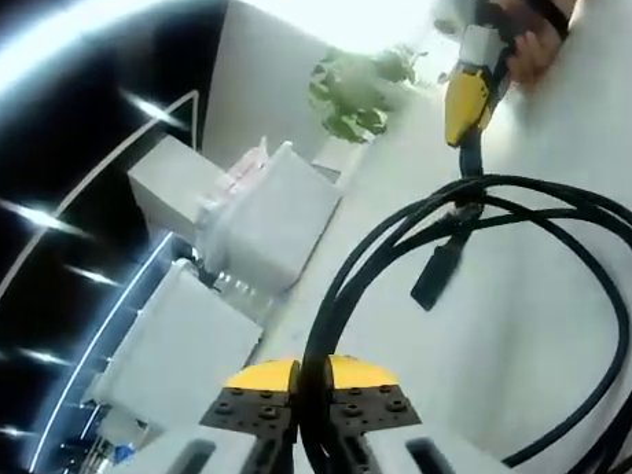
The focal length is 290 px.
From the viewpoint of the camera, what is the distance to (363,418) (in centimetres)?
6.6

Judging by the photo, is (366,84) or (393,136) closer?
(393,136)

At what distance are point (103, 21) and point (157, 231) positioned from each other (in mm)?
3450

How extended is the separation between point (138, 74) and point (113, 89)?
11.78 inches

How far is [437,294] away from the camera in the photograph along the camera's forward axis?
0.188 meters

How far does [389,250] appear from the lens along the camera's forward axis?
12.2cm

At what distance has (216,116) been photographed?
3472 millimetres

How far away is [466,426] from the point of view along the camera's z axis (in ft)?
0.323

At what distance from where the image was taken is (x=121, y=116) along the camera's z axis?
221.4cm

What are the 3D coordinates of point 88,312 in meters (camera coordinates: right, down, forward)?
(-3.460, 1.232, 3.320)

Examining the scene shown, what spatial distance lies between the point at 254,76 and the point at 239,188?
8.525ft

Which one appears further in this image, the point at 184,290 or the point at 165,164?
the point at 165,164

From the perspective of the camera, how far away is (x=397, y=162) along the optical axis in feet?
1.671

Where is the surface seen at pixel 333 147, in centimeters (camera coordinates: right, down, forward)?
(9.8, -50.3, 158.2)

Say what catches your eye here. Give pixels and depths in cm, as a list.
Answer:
- green plant [357,89]: 83.9 cm

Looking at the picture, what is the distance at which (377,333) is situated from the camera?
0.233m

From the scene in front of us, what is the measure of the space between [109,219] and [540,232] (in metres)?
3.935

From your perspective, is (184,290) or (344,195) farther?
(344,195)
